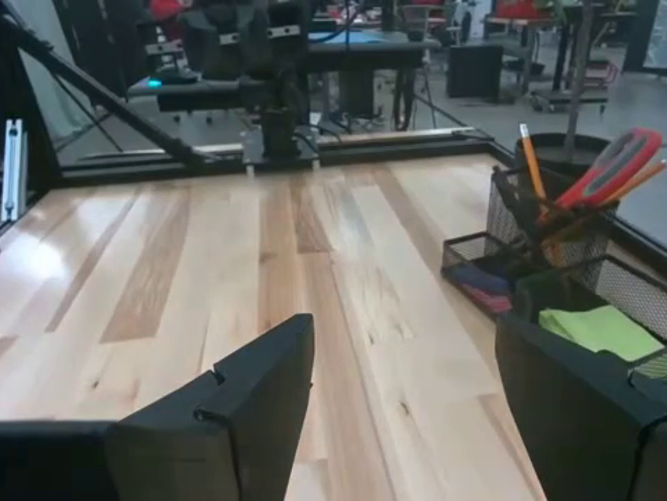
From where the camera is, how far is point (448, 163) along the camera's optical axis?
2.461 feet

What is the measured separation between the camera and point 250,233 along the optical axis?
0.559 m

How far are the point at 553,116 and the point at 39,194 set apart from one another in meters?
4.539

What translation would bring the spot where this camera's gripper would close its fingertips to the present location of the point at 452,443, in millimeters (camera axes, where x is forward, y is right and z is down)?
(175, 58, 104)

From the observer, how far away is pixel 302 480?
0.882ft

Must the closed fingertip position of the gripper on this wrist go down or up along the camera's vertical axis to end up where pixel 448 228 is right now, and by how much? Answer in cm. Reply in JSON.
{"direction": "up", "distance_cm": 4.6}

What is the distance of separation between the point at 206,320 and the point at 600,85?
5.935m

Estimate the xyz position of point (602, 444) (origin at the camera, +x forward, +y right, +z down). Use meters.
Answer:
(0.064, 0.040, 0.029)

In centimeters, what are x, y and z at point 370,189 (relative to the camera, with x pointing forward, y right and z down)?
(66.5, 5.6, -8.9)

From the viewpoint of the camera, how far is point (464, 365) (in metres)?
0.342

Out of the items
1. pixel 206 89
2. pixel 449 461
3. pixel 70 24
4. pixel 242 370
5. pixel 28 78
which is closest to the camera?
pixel 242 370

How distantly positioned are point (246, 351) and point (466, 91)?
5.350m

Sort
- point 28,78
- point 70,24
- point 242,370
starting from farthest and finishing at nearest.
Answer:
point 70,24
point 28,78
point 242,370

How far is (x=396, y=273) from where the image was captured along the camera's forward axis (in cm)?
46.2

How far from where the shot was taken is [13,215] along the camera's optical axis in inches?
24.74

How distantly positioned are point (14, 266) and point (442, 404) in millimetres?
481

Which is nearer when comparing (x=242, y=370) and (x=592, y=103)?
(x=242, y=370)

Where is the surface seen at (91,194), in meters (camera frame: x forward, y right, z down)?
(0.702, -0.365, -0.085)

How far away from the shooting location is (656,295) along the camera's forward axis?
37.1 centimetres

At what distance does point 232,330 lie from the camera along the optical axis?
1.300 feet

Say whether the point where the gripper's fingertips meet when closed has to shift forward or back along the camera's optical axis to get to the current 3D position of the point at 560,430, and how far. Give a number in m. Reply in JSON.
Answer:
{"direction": "back", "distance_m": 0.033}

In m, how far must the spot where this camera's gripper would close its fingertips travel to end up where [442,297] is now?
0.326

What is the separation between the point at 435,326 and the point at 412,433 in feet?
0.375

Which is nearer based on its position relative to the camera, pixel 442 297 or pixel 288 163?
pixel 442 297

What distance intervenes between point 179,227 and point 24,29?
35.6cm

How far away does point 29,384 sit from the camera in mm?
353

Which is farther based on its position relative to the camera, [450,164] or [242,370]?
[450,164]
